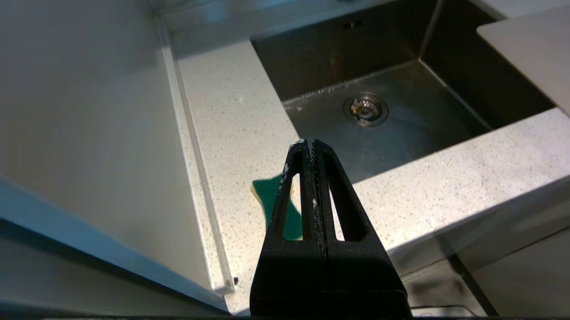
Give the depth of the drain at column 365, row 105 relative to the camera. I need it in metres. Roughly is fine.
~0.78 metres
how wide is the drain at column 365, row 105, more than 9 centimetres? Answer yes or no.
yes
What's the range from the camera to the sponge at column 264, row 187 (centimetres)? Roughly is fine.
~39 centimetres
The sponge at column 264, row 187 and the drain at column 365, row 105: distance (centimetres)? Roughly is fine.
~50 centimetres
